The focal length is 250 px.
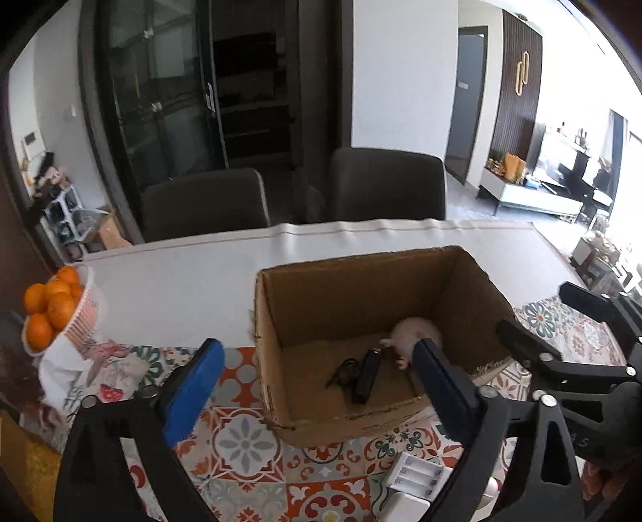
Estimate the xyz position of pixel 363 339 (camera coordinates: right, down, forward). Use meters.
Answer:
(0.064, 0.093, 0.337)

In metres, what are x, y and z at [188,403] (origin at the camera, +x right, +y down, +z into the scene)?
(-0.048, 0.048, 0.073)

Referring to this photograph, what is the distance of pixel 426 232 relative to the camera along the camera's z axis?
21.28 inches

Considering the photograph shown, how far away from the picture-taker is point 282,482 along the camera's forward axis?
0.21 metres

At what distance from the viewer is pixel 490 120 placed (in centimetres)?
175.1

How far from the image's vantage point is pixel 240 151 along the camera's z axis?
9.364 ft

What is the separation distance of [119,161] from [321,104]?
1336 mm

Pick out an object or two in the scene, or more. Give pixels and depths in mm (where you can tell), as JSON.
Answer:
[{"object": "white battery case", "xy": [417, 473], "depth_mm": 198}, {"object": "round pink gadget", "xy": [413, 335]}, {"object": "open cardboard box", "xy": [333, 289], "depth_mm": 265}, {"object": "black cable", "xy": [344, 367]}, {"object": "patterned cloth", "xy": [248, 442], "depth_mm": 242}]

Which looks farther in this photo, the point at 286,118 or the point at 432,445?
the point at 286,118

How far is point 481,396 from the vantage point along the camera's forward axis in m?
0.06

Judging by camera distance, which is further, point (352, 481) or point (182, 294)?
point (182, 294)

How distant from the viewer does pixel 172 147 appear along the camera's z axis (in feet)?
3.79

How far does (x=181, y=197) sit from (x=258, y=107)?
2.69 meters

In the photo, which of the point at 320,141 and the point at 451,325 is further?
the point at 320,141

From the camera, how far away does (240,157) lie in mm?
2902

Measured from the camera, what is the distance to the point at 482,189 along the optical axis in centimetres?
220.4

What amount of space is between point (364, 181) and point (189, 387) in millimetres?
704

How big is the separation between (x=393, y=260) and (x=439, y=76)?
137.2cm
